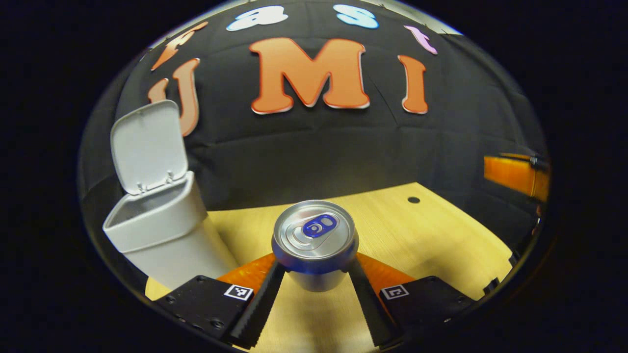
**Question:** Give a pixel on the silver pop can, and its distance along the optical axis in inches. If it isn't there, say 'absent'.
**Answer:** 315,242, 3.7 inches

**Question:** Work out how far point 232,93 is from the camera's viewpoint. In inches, please. Answer in a sentence.
**Answer:** In camera coordinates, point 232,93 has a depth of 13.9 inches.

**Question:** Do you have the wooden desktop in sight? Answer yes or no.
**Answer:** Yes

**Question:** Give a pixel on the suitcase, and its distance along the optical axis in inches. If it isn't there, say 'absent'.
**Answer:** absent

